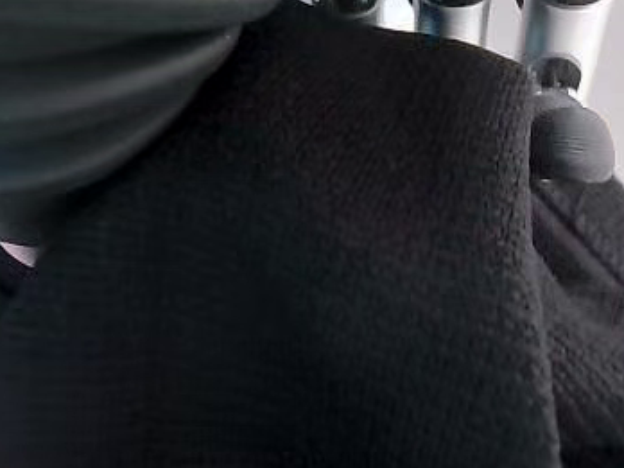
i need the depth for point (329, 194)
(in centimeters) Around 6.3 centimeters.
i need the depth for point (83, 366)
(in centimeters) Around 6.5 centimeters.
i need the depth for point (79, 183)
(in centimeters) Around 6.7 centimeters.
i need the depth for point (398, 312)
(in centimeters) Around 5.7 centimeters.
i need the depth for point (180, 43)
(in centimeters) Around 6.2 centimeters.
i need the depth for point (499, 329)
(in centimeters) Around 5.4 centimeters.
